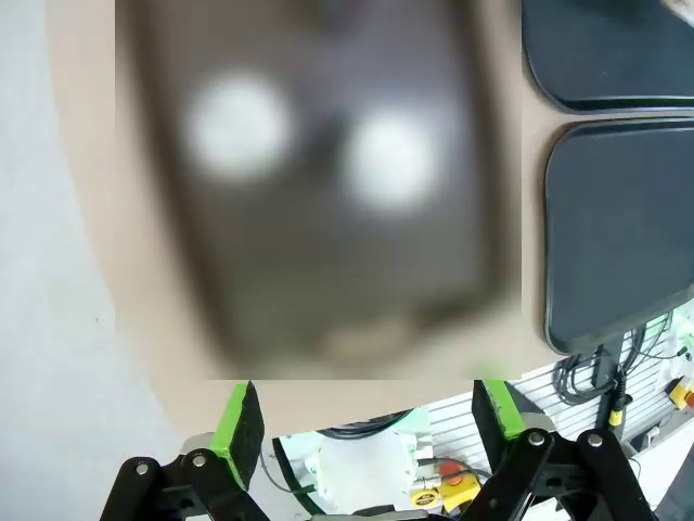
Is it the case that the surface at <510, 255> lies farther from the camera than the surface at <272, 28>?
a) Yes b) No
a
Need depth of the blurred brown tray at <174, 272> from the camera.
a) 22.3 centimeters b) 48.5 centimeters c) 32.9 centimeters
c
Give the 3D distance separating the surface at <84, 116> and the blurred brown tray at <174, 272>.
a) 7.5 centimeters b) 36.3 centimeters c) 16.5 centimeters d) 79.7 centimeters
c
i need the depth for the surface at <84, 116>
a) 6.1 centimeters b) 2.9 centimeters c) 12.8 centimeters d) 27.0 centimeters
d
what depth is the surface at <128, 479> at
a) 8.1 centimeters b) 4.6 centimeters c) 2.6 centimeters
a
How far into the scene is the surface at <420, 216>, counting from the camera?
a) 33.9 centimeters b) 51.6 centimeters
a
Tell me how far into the scene the surface at <343, 26> sits, measured from the camera.
a) 18.3 centimeters b) 63.1 centimeters c) 41.7 centimeters d) 27.6 centimeters
d
